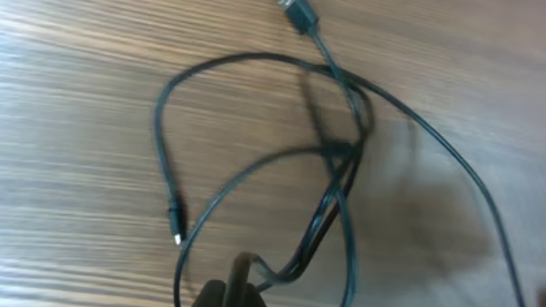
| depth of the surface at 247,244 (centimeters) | 26.7 |
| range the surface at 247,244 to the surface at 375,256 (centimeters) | 8.7 |
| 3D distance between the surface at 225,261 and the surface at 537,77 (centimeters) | 24.1 |
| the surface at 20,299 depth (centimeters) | 23.4 |
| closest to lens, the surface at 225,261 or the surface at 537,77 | surface at 225,261 |
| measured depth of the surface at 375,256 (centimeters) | 29.2 |
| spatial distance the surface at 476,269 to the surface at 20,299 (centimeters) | 29.4 |
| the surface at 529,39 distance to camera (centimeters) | 30.2 |
